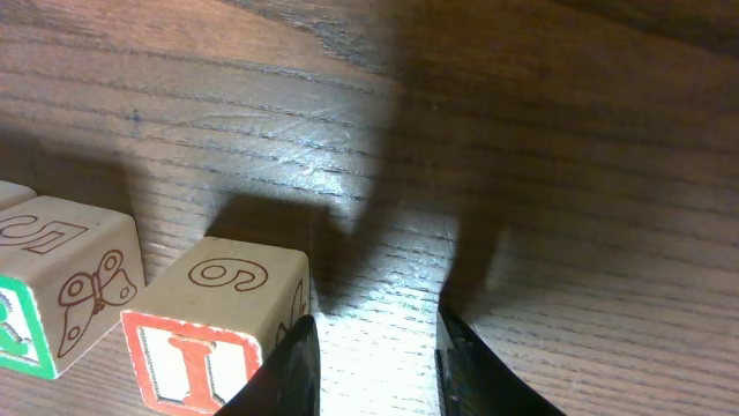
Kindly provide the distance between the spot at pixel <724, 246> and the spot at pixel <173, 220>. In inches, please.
5.0

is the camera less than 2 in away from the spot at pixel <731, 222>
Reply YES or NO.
NO

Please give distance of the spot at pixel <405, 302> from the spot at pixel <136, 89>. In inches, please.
3.2

